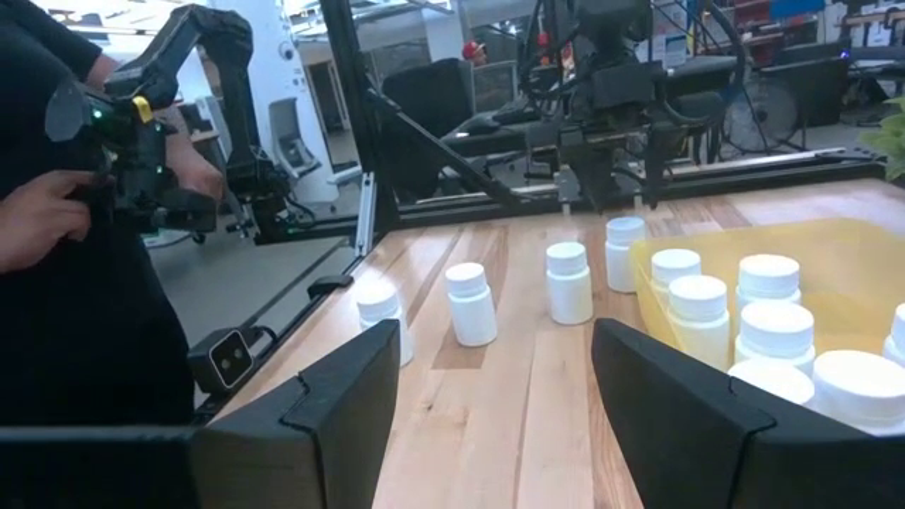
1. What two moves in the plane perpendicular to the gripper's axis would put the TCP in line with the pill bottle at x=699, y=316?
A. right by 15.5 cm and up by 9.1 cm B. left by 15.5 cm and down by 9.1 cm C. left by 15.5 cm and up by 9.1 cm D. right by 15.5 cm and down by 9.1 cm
D
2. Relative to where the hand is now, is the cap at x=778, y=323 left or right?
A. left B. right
B
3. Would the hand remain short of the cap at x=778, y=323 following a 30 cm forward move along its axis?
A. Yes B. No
B
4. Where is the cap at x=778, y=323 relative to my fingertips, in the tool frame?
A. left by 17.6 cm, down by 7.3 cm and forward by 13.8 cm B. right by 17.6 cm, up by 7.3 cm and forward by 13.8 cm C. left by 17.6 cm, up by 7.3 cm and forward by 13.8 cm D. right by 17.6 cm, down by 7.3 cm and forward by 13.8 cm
D
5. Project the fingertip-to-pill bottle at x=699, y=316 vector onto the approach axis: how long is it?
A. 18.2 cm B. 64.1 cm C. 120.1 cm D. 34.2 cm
A
